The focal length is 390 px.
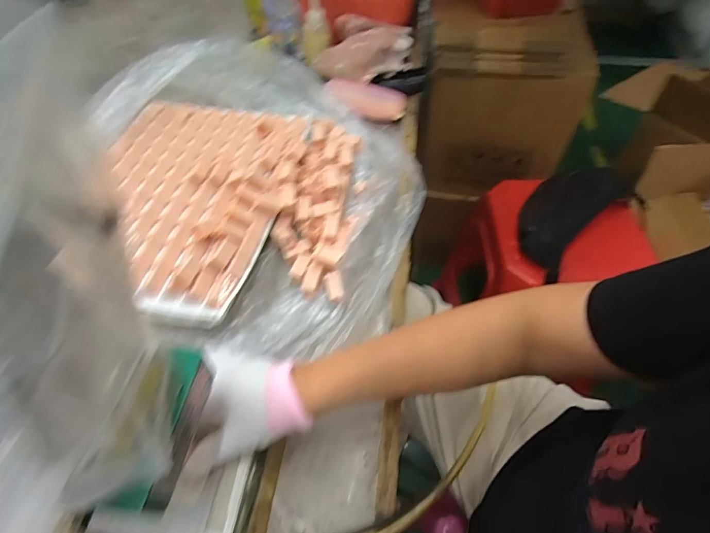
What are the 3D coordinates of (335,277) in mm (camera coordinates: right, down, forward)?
(-24, 14, 492)

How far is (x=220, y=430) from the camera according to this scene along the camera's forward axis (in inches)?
13.14

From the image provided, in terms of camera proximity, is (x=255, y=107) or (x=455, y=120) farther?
(x=455, y=120)

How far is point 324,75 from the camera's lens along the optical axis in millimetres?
759

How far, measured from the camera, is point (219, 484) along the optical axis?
0.335 meters

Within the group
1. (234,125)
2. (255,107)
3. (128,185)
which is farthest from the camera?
(255,107)

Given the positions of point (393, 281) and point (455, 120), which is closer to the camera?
point (393, 281)

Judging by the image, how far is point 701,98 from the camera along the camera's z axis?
1.139 meters

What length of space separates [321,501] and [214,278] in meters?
0.268

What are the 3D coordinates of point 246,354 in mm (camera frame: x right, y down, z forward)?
(-103, 83, 371)

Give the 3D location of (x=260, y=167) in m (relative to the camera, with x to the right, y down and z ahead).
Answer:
(-0.138, -0.145, 0.579)

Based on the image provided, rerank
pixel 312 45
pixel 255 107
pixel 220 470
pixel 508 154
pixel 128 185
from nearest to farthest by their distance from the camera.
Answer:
pixel 220 470 → pixel 128 185 → pixel 255 107 → pixel 312 45 → pixel 508 154

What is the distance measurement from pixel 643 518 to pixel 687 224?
1151 mm

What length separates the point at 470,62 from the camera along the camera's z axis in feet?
2.513

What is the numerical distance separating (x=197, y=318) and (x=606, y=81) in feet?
6.457

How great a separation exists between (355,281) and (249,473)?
24.8 cm

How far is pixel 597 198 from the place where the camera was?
717 millimetres

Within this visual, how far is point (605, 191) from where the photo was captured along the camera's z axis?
2.363 feet

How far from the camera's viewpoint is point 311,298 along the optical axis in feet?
1.620

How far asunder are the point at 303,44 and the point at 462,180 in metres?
0.489

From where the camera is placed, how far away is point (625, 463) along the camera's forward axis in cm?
23.2

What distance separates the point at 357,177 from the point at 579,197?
16.48 inches

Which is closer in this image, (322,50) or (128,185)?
(128,185)
